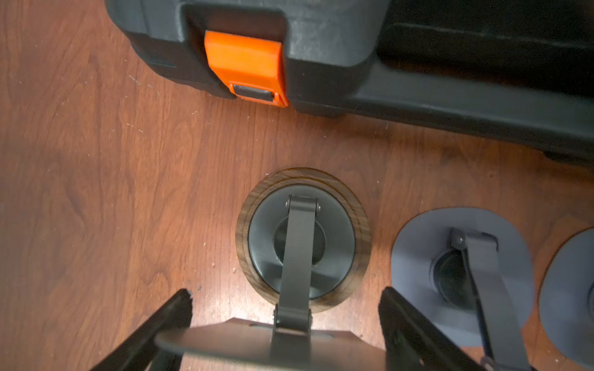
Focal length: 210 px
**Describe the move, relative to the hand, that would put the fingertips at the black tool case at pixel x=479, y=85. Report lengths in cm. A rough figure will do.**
8 cm right, 8 cm up and 4 cm forward

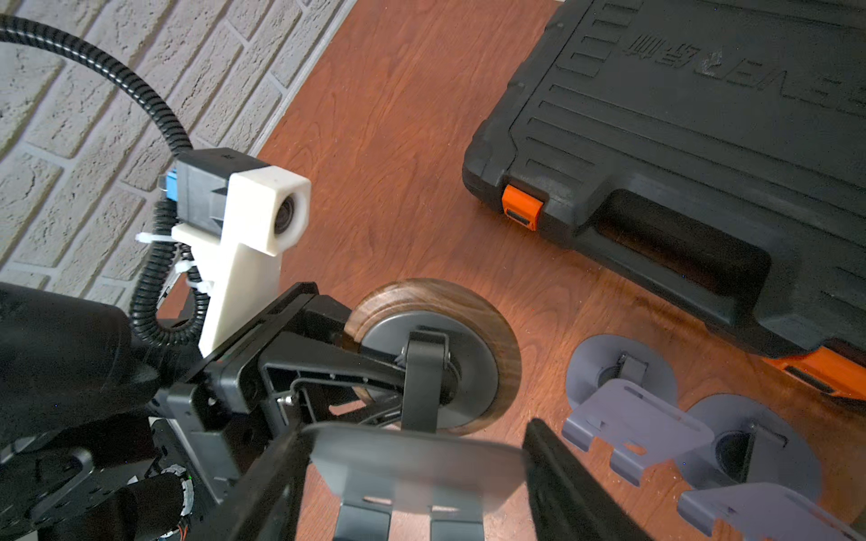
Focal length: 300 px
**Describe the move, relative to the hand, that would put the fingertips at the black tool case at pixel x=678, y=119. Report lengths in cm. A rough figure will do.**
20 cm right, 8 cm up and 19 cm forward

